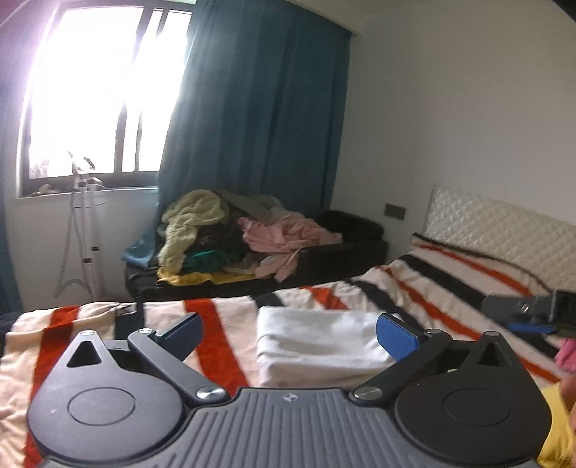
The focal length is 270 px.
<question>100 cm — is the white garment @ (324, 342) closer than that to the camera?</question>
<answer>Yes</answer>
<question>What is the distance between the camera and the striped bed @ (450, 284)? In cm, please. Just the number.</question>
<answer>98.6</answer>
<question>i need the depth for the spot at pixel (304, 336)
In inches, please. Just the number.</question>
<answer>23.6</answer>
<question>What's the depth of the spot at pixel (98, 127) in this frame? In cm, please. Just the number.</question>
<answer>135.1</answer>
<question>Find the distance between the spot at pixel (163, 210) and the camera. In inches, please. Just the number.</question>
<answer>60.7</answer>
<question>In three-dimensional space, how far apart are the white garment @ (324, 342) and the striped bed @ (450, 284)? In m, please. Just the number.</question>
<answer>0.722</answer>
